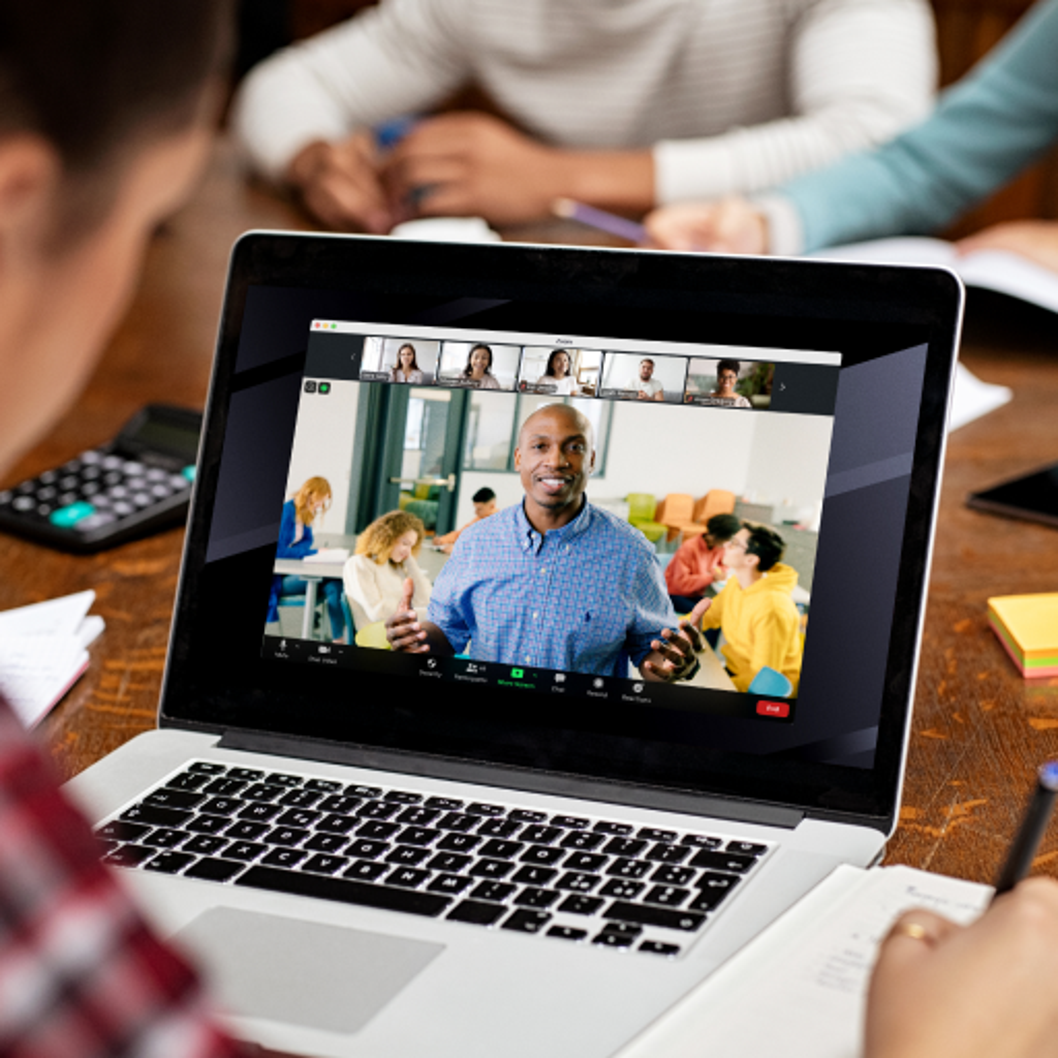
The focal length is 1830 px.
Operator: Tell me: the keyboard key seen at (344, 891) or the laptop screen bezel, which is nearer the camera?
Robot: The closer one is the keyboard key.
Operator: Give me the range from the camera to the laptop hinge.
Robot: The camera is 77.4 centimetres from the laptop hinge.
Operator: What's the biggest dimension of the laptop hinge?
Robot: About 24.7 centimetres.
